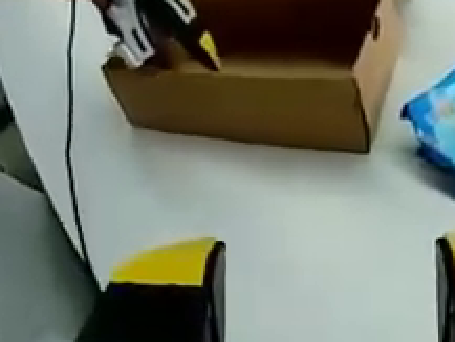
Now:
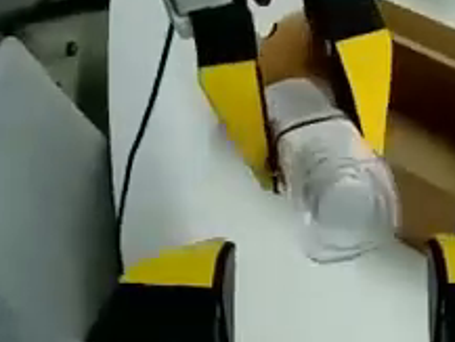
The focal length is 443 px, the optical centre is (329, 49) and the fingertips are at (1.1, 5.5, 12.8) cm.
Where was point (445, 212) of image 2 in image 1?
[332, 96]
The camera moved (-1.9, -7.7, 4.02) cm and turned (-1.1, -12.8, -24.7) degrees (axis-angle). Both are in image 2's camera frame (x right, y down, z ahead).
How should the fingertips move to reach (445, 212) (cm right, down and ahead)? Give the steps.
Same point in image 1: (332, 96)
Lens distortion: too large to triangulate
Estimated depth: about 31.6 cm
Right of the camera: about 9.0 cm
Down from the camera: about 12.6 cm
From the fingertips = (right, down, depth) - fingertips = (9.0, 12.6, 31.6) - (1.1, 5.5, 12.8) = (7.9, 7.1, 18.8) cm
Would the fingertips close on that exact spot? no
